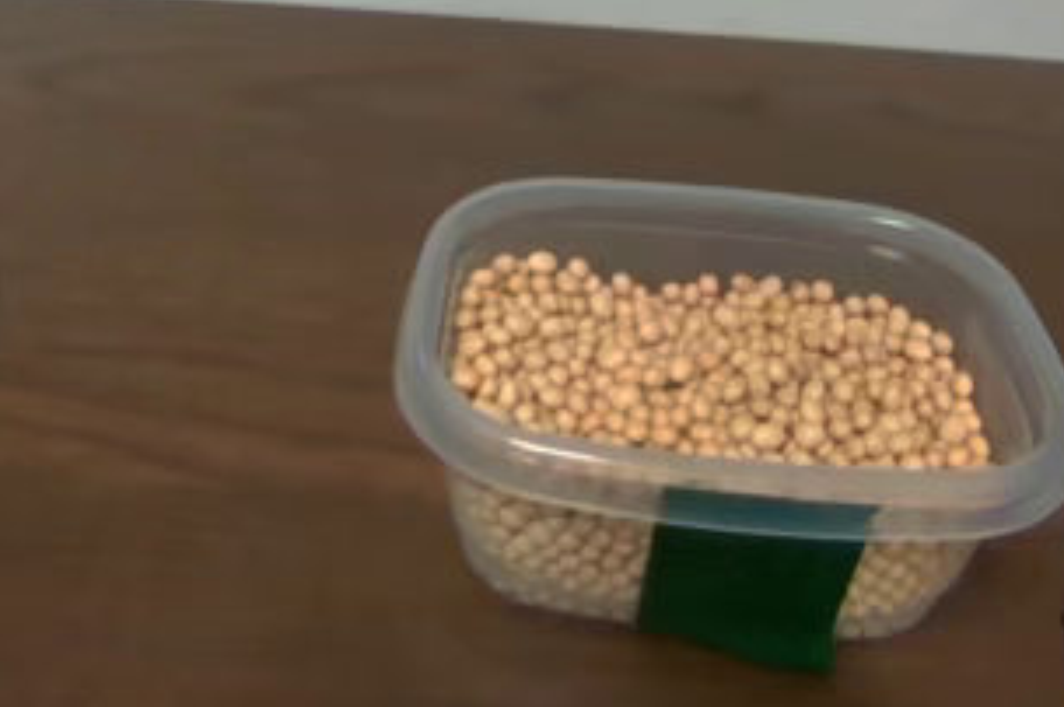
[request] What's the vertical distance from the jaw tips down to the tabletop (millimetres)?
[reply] 167
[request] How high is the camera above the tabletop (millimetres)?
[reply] 247
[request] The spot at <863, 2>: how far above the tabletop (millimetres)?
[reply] 20
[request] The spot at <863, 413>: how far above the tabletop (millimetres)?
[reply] 48
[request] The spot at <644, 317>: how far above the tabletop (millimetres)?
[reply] 51
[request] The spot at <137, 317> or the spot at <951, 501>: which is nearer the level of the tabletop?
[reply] spot at <137, 317>
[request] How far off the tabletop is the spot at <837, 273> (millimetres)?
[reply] 54
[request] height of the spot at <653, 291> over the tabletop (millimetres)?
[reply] 47
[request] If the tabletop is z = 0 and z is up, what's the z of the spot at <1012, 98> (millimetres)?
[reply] 0
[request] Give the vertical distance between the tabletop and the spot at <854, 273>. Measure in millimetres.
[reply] 55
